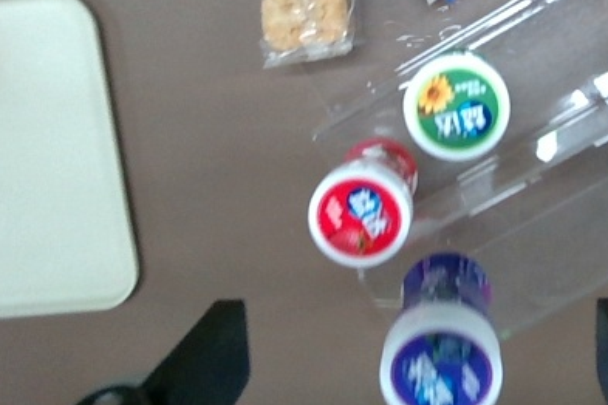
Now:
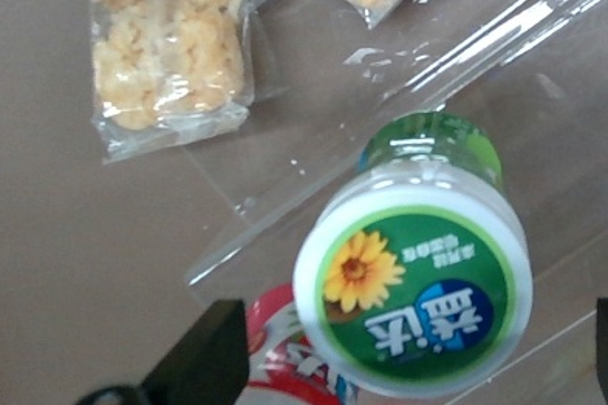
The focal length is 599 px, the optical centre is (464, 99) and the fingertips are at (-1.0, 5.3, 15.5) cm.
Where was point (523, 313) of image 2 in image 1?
[503, 124]
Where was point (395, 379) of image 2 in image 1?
[444, 147]
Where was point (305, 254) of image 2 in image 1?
[411, 85]
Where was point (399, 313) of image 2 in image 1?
[450, 114]
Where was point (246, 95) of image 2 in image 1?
[350, 36]
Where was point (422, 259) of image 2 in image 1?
[463, 90]
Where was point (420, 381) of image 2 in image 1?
[454, 149]
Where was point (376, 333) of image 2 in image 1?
[438, 124]
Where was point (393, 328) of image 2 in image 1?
[446, 121]
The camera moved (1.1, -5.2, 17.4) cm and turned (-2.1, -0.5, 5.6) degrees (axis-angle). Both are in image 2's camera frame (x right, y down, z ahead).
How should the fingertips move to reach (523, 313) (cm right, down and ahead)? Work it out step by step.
In image 1: (503, 124)
Lens distortion: small
Without the rotation = (503, 124) rotated by (2.1, 0.5, -5.6) degrees = (509, 98)
Parallax in y = 98 - 313 = -215 px
Pixels from centre = 98 - 99 = -1 px
Depth = (focal length * move down - pixels from centre * move ahead) / parallax = (599 * (-5.2) - (-1) * 17.4) / (-215) = (-3114.8 - (-17.4)) / (-215) = -3097.4 / (-215) = 14.4 cm
Right of the camera = (x - centre x) * depth / focal length = (523 - 464) * 14.4 / 599 = 1.4 cm
Down from the camera = (y - centre y) * depth / focal length = (313 - 99) * 14.4 / 599 = 5.1 cm
From the fingertips = (right, down, depth) - fingertips = (1.4, 5.1, 14.4) - (-1.0, 5.3, 15.5) = (2.4, -0.2, -1.1) cm
If I closed now, would that point be between the fingertips? maybe
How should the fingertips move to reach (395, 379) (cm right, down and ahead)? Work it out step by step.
In image 1: (444, 147)
Lens distortion: small
Without the rotation = (444, 147) rotated by (2.1, 0.5, -5.6) degrees = (453, 126)
Parallax in y = 126 - 379 = -253 px
Pixels from centre = 126 - 99 = 27 px
Depth = (focal length * move down - pixels from centre * move ahead) / parallax = (599 * (-5.2) - 27 * 17.4) / (-253) = (-3114.8 - 469.8) / (-253) = -3584.6 / (-253) = 14.2 cm
Right of the camera = (x - centre x) * depth / focal length = (395 - 464) * 14.2 / 599 = -1.6 cm
Down from the camera = (y - centre y) * depth / focal length = (379 - 99) * 14.2 / 599 = 6.6 cm
From the fingertips = (right, down, depth) - fingertips = (-1.6, 6.6, 14.2) - (-1.0, 5.3, 15.5) = (-0.6, 1.3, -1.3) cm
If I closed now, would that point be between the fingertips? maybe
